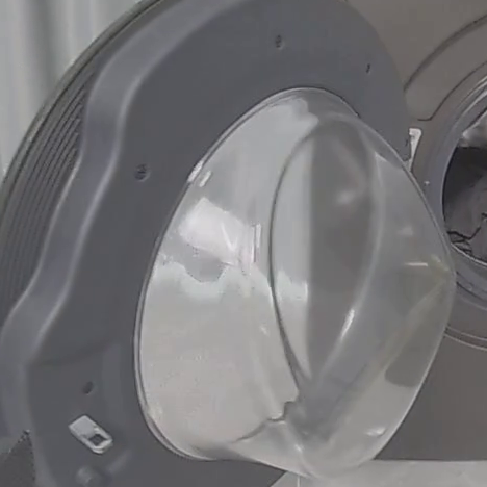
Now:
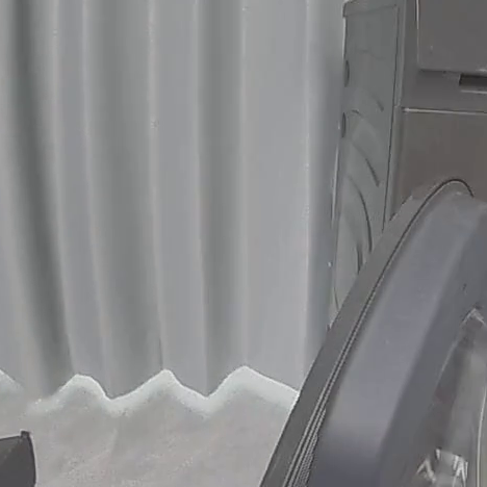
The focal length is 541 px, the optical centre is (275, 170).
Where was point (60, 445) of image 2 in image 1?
hidden
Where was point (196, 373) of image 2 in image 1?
hidden
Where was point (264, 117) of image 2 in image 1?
hidden
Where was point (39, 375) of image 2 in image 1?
hidden
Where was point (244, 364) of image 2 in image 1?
hidden
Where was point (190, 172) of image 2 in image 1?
hidden
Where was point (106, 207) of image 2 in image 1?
hidden
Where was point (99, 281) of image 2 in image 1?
hidden
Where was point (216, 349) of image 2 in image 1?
hidden
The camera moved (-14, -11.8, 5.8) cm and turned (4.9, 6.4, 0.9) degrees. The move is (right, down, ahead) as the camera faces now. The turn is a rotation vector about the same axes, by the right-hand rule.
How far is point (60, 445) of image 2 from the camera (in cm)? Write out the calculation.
Same point in image 1: hidden, so can't triangulate
Depth ≈ 96.5 cm
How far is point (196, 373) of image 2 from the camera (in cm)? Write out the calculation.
Same point in image 1: hidden, so can't triangulate
Depth ≈ 114.6 cm
